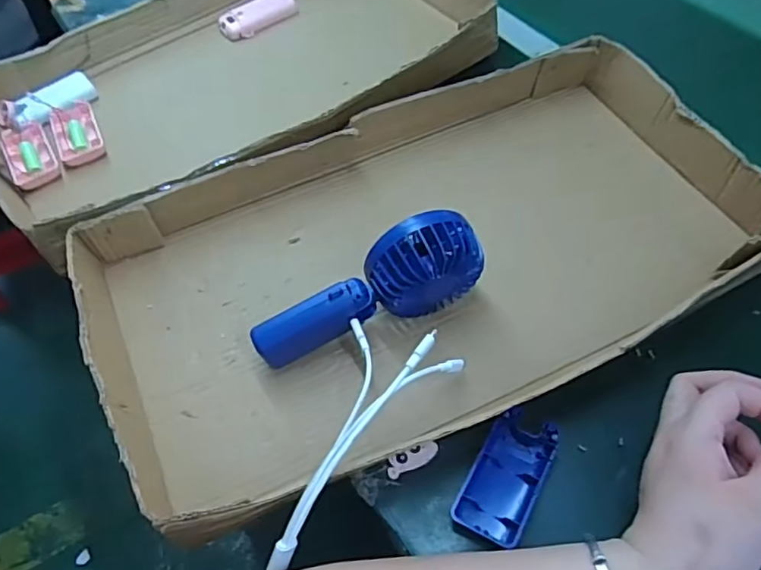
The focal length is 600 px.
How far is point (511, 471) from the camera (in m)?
0.403
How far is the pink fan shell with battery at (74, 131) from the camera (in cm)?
64.1
